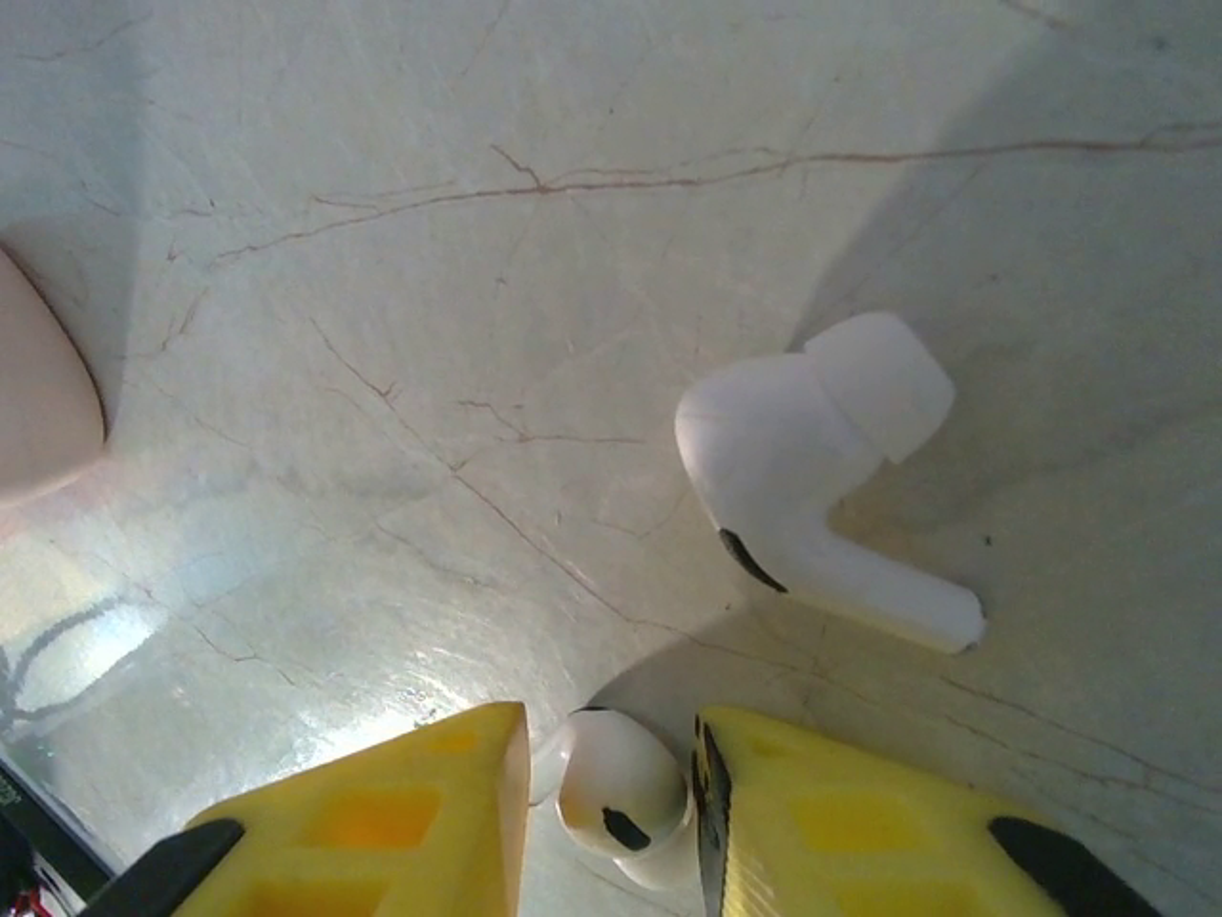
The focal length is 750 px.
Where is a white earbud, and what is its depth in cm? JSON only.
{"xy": [625, 807], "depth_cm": 9.0}
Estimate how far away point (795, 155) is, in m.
0.064
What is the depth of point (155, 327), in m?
0.131
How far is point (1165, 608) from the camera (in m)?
0.060
